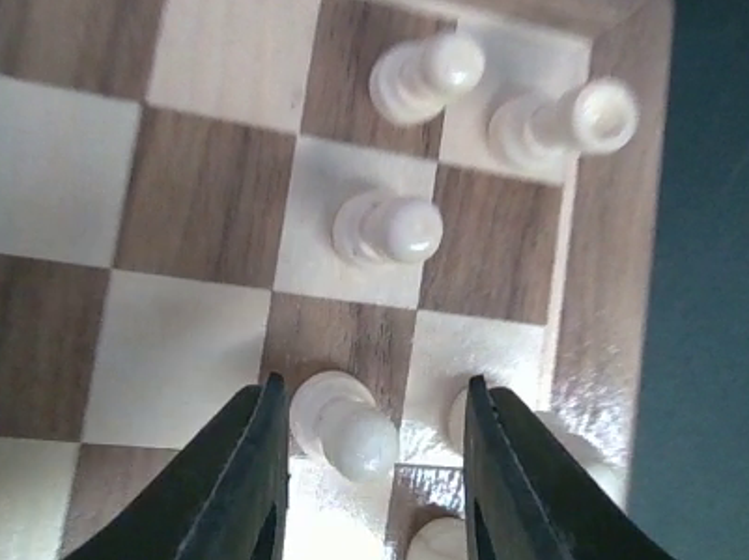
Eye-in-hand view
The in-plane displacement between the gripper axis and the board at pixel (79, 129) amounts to 54 mm to the left and 21 mm up.
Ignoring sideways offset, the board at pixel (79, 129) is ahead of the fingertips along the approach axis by 49 mm.
